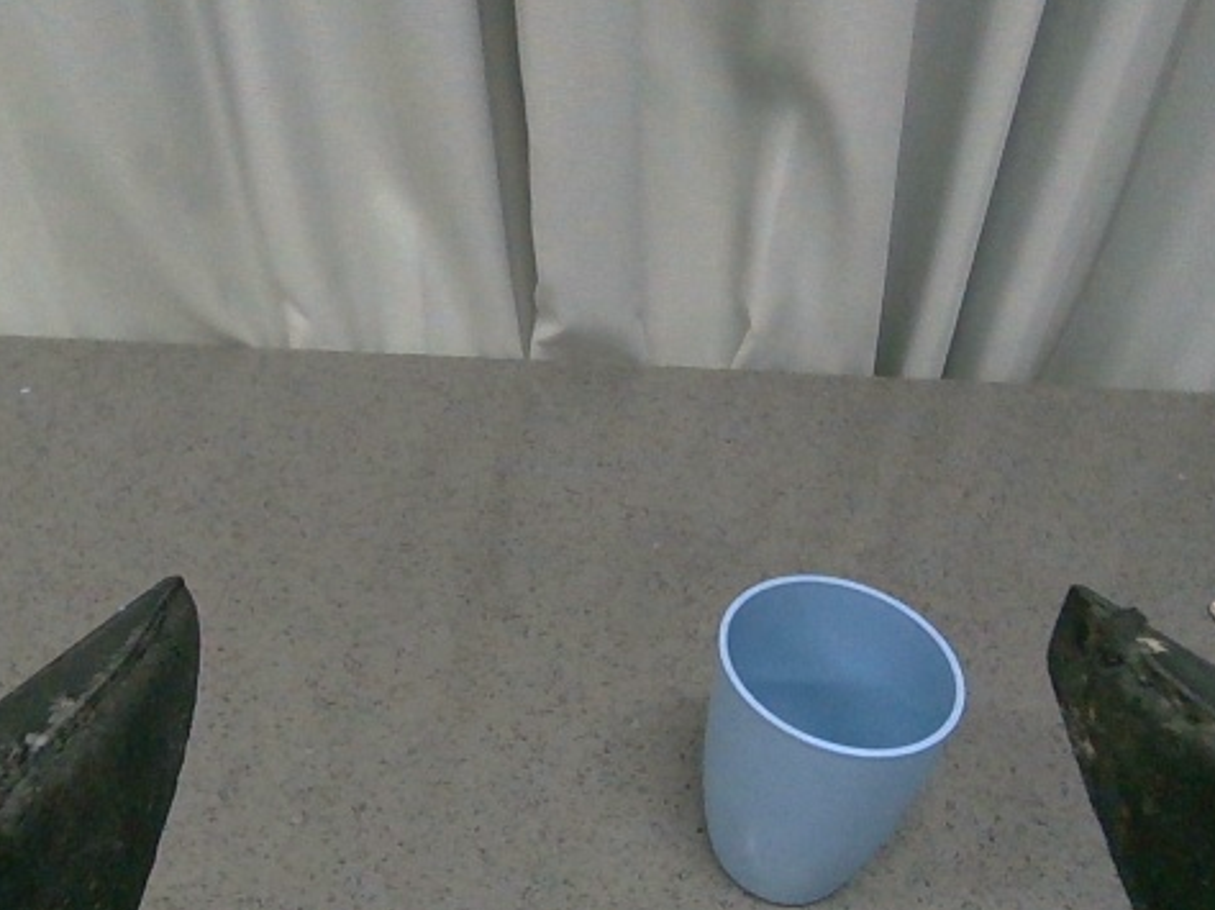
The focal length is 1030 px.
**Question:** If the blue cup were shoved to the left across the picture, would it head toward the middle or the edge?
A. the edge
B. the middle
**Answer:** B.

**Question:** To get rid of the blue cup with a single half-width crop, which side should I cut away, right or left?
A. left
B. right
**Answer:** B.

